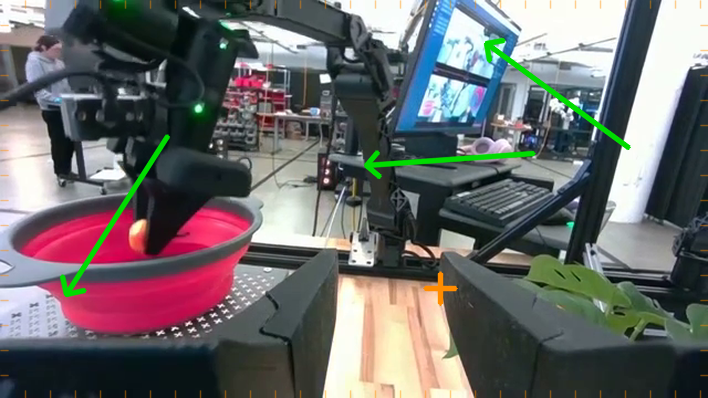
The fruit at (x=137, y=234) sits 29.5 cm from the gripper's fingertips.
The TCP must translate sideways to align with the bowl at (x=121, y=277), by 17.1 cm to the left.
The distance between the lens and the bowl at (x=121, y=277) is 24.3 cm.
